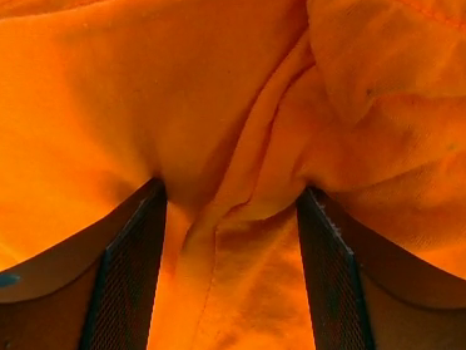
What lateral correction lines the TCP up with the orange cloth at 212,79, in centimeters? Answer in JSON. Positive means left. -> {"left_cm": 0.4}
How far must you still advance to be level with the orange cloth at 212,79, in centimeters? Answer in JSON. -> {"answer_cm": 1.0}
